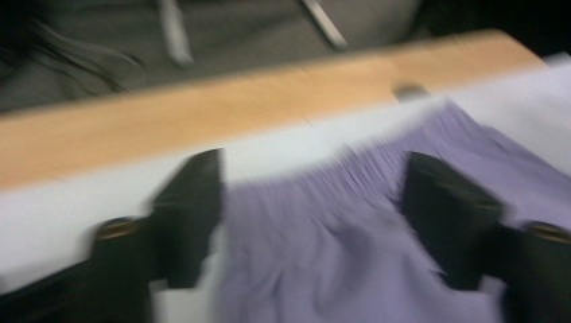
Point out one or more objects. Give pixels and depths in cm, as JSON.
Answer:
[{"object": "shorts", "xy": [337, 256], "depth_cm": 19.8}]

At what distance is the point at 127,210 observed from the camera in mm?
201

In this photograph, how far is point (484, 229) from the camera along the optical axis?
2.61 inches

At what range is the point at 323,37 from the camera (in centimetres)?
146.3

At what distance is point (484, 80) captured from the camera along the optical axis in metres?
0.342

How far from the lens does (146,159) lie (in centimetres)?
22.7

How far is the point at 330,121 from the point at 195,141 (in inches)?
4.94

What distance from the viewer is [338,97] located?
324 millimetres

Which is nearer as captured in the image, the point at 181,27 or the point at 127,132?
the point at 127,132

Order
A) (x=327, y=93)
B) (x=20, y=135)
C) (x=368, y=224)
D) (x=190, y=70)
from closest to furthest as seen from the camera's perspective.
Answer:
(x=368, y=224), (x=20, y=135), (x=327, y=93), (x=190, y=70)

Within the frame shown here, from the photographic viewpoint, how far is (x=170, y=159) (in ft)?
0.752

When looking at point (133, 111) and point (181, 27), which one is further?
point (181, 27)

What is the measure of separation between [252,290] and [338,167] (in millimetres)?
116

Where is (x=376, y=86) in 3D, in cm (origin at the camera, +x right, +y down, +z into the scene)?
(10.8, -8.8, 34.2)

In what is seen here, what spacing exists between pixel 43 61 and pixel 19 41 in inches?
3.53

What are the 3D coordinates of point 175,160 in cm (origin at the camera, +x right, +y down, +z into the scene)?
(-8.5, 0.0, 22.9)

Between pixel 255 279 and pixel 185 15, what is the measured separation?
1552 millimetres

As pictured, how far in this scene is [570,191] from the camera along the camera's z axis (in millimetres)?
257
